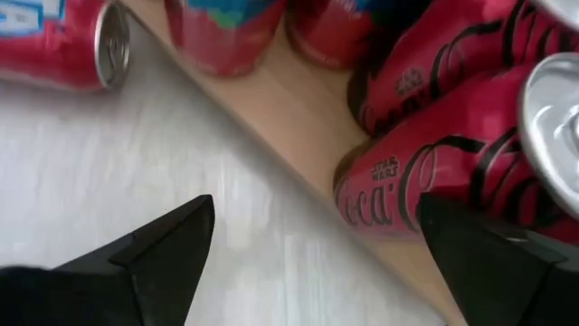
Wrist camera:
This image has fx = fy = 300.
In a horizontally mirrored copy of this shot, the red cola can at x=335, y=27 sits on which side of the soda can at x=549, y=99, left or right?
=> Right
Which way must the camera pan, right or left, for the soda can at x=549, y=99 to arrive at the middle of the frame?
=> Right
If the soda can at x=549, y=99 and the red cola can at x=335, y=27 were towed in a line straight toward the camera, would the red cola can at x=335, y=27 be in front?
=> No
